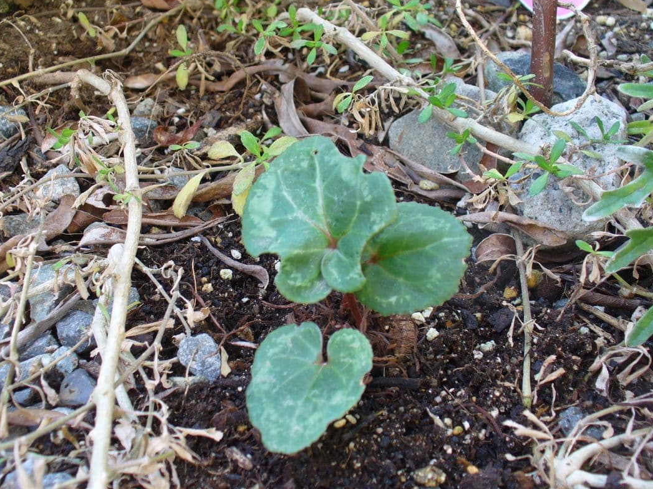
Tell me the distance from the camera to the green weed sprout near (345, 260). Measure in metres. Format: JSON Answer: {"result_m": 0.313}
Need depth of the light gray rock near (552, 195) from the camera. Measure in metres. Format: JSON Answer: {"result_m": 0.397}
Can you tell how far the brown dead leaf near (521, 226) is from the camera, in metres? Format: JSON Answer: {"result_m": 0.394}
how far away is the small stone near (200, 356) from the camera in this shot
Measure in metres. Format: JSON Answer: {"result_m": 0.358}
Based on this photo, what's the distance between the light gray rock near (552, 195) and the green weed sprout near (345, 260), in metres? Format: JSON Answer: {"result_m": 0.120}
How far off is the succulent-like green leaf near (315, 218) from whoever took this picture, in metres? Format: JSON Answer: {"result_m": 0.327}
